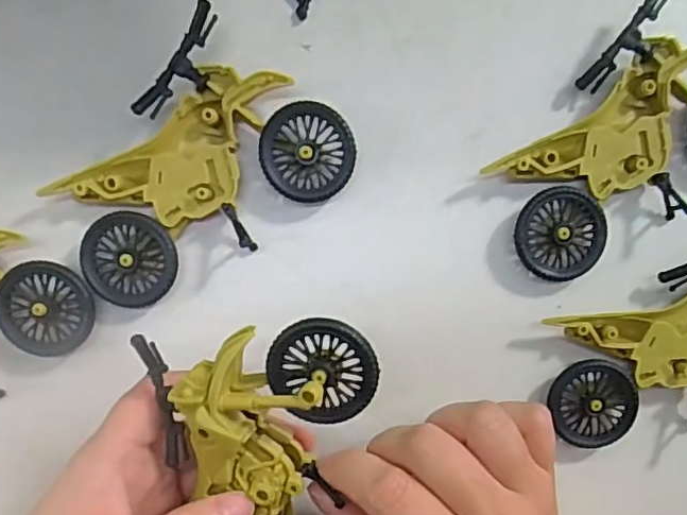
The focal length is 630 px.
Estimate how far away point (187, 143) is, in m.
0.237
